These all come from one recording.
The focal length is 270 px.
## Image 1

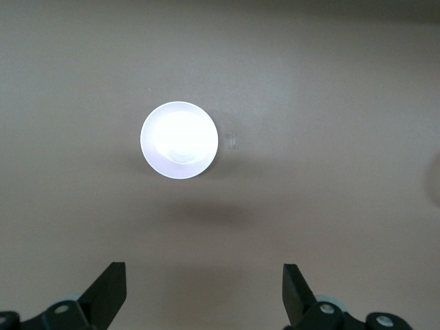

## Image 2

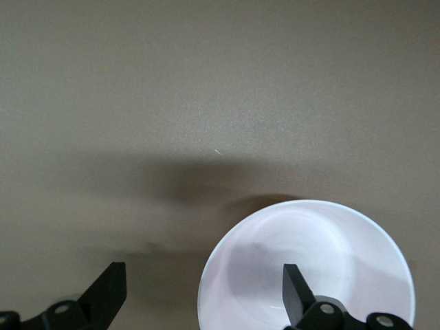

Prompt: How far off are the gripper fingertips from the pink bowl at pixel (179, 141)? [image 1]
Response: 310 millimetres, roughly.

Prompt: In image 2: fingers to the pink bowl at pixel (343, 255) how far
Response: 99 millimetres.

